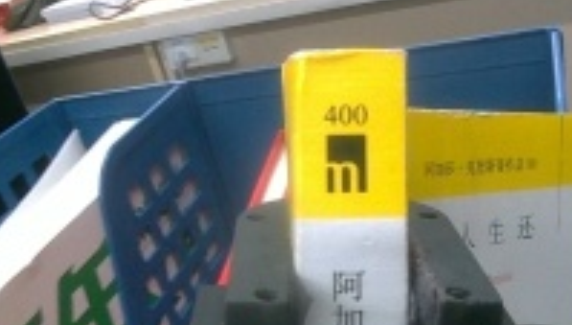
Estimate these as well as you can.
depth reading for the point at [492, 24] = 1.36 meters
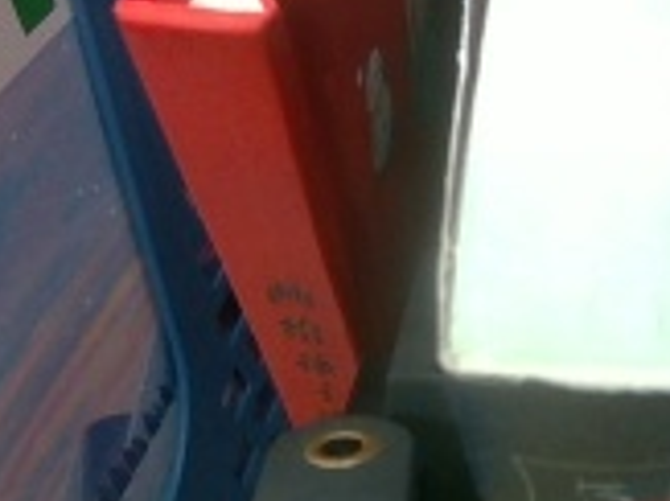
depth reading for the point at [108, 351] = 0.21 meters
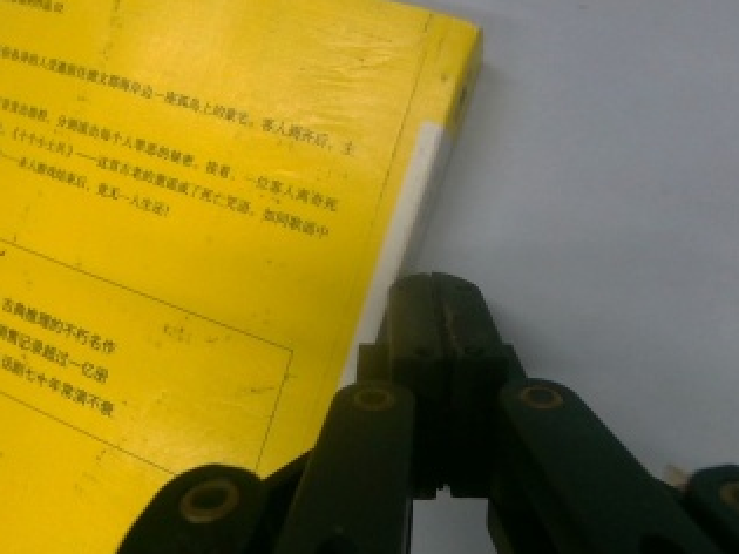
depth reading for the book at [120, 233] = 0.12 meters
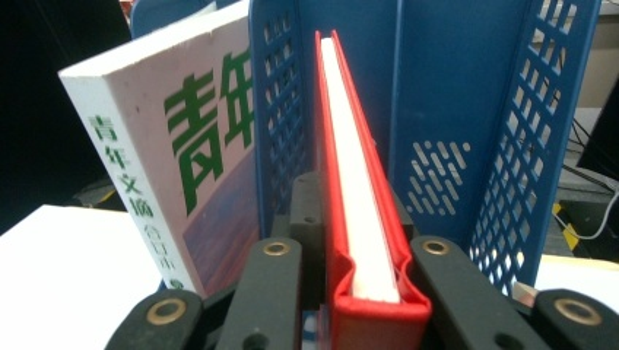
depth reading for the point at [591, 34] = 0.14 meters
